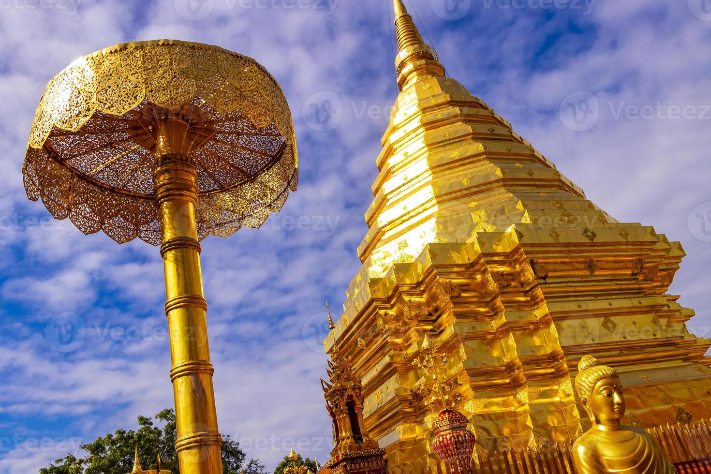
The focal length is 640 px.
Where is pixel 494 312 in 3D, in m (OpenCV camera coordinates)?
(2.43, 1.32, 11.16)

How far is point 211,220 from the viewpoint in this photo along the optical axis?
10352 millimetres

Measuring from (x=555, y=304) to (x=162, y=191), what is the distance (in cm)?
675

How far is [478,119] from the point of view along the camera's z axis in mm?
14953

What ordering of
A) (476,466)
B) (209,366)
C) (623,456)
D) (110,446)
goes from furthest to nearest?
1. (110,446)
2. (476,466)
3. (209,366)
4. (623,456)

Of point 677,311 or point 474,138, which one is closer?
point 677,311

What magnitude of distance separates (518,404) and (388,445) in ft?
7.86

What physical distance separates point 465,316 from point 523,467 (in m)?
4.47

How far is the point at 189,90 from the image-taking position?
6898 millimetres

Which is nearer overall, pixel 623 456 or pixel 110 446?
pixel 623 456

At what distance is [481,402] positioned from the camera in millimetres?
10234

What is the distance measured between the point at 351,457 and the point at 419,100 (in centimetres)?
1009

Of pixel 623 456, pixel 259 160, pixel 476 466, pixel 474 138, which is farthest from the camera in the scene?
pixel 474 138

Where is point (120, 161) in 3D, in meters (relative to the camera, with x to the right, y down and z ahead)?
(-3.38, -1.09, 9.20)

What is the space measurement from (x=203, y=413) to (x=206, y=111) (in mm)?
3741

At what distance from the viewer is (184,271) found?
6.86 metres

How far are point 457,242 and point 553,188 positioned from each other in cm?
310

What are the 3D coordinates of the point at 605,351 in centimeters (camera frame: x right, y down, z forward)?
(408, 187, 1043)

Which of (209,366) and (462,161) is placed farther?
(462,161)

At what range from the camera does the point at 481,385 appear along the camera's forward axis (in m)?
10.4

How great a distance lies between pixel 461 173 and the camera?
43.7 ft

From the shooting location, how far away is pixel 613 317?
1091 cm

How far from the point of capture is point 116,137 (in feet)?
28.7
